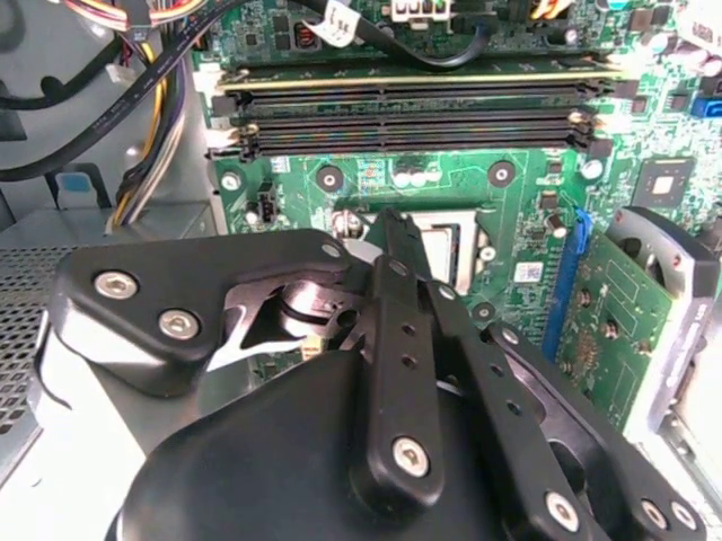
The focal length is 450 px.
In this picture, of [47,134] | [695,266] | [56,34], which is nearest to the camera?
[695,266]

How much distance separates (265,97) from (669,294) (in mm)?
161

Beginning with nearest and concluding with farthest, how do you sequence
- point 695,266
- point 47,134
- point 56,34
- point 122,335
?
point 122,335 → point 695,266 → point 56,34 → point 47,134

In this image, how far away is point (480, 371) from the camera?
0.092 metres

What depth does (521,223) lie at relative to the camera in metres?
0.208

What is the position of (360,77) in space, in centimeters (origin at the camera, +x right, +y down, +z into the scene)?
(0.0, -6.3, 14.6)

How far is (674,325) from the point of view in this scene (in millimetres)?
149

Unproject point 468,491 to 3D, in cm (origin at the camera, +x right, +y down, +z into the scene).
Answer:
(1.7, 3.5, 7.0)

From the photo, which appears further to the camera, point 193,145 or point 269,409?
point 193,145

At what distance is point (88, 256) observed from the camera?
0.074 meters

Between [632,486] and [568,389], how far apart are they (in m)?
0.027

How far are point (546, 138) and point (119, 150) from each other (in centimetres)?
18.8

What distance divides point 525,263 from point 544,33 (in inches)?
4.01

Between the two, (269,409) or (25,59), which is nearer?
(269,409)

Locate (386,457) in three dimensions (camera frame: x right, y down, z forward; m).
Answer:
(0.004, 0.026, 0.061)

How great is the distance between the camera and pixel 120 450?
6.6cm

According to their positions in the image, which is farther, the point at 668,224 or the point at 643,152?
the point at 643,152

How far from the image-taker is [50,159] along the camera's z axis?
0.543 ft

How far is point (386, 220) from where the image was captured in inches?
6.03

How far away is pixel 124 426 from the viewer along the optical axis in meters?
0.064

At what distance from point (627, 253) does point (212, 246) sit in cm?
15.8

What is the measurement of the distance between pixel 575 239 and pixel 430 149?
3.06 inches

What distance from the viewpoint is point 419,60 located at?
0.465ft
